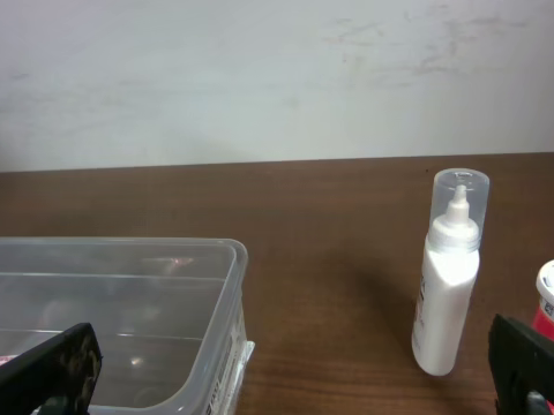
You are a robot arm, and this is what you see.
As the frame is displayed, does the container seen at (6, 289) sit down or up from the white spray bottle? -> down
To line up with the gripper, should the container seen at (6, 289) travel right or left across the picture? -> right
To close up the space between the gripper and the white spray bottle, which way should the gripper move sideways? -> right
